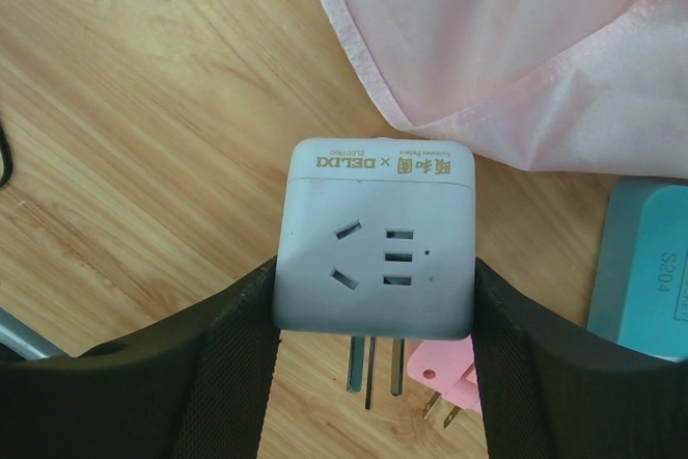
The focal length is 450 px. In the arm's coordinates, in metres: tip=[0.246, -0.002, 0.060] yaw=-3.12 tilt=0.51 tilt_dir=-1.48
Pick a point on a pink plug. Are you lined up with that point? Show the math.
Pink plug: at (442, 359)
Where the gripper would land: (376, 266)
Error right in the image ≈ 0.026 m
Error up in the image ≈ -0.064 m
Image right, in the arm's axes = (cos(yaw), sin(yaw)) = (cos(-3.12), sin(-3.12)) = (-1.000, -0.022)
Image up, in the arm's axes = (-sin(yaw), cos(yaw)) = (0.022, -1.000)
Move = error right × image right + error up × image up = 0.026 × (-1.000, -0.022) + (-0.064) × (0.022, -1.000) = (-0.027, 0.063) m
Goal = tip + move = (0.246, -0.002) + (-0.027, 0.063) = (0.219, 0.061) m
Length of the move = √((-0.027)² + 0.063²) = 0.069 m
Lined up (within 0.02 m)? 0.069 ≥ 0.02, so no
